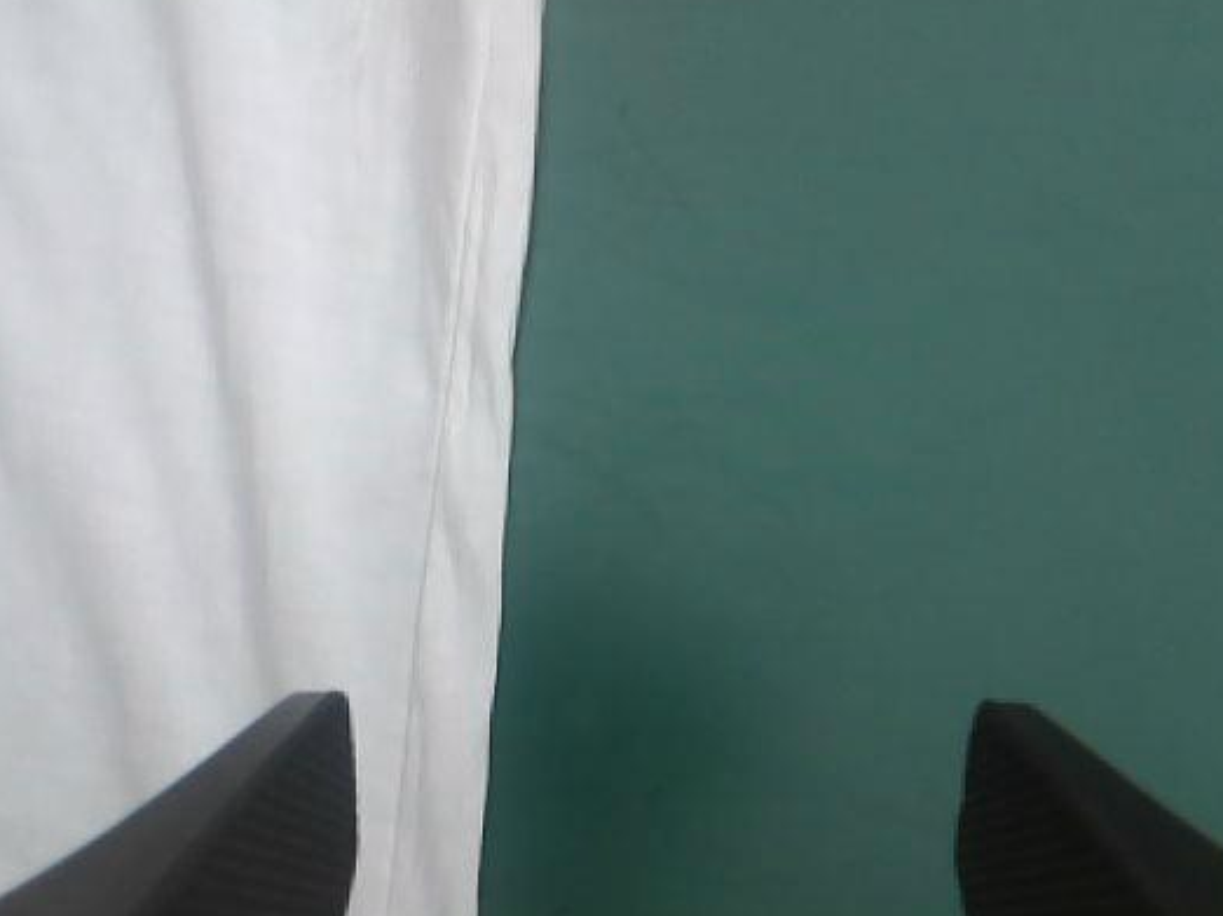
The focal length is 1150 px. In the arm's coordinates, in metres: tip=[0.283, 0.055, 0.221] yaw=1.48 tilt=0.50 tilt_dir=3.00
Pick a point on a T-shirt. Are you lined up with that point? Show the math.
T-shirt: pixel (183, 436)
Where the gripper would land: (633, 698)
Offset right in the picture ≈ -0.102 m
Offset up in the picture ≈ 0.057 m
Picture right, in the arm's axes = (cos(yaw), sin(yaw)) = (cos(1.48), sin(1.48)) = (0.091, 0.996)
Picture up, in the arm's axes = (-sin(yaw), cos(yaw)) = (-0.996, 0.091)
Move = offset right * picture right + offset up * picture up = -0.102 * (0.091, 0.996) + 0.057 * (-0.996, 0.091) = (-0.066, -0.096) m
New position = tip + move = (0.283, 0.055) + (-0.066, -0.096) = (0.217, -0.041) m
Length of the move = sqrt((-0.066)^2 + (-0.096)^2) = 0.116 m
Lined up (within 0.02 m)? 0.116 >= 0.02, so no
